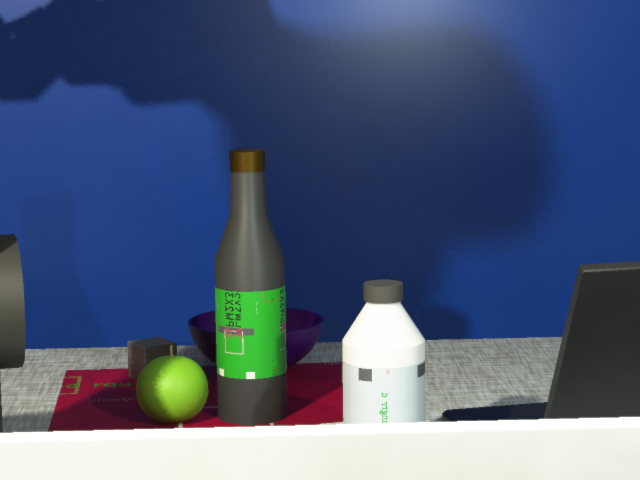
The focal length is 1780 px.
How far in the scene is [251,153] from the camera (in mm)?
1493

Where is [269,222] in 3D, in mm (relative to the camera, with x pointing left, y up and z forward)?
(43, 15, 1512)

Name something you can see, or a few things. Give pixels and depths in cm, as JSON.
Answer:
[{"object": "bottle", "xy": [250, 302], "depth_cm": 149.8}]

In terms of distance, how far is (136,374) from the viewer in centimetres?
167.7

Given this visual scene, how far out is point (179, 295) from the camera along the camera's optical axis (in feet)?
6.618

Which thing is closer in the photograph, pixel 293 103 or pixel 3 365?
pixel 3 365

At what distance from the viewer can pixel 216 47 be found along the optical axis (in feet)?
6.478

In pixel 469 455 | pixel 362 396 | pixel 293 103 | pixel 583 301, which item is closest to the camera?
pixel 469 455

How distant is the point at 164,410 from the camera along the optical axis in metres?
1.499

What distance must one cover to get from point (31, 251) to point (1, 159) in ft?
0.356

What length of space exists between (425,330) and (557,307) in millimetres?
153

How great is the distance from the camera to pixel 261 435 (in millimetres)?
977

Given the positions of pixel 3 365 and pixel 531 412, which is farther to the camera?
pixel 531 412

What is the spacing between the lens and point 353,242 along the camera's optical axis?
201.6 centimetres

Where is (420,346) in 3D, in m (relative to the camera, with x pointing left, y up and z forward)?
(-0.076, -0.081, 1.353)

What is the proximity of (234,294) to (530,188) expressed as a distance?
61.0cm

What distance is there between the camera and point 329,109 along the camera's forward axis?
6.531 feet

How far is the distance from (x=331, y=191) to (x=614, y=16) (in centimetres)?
37.1
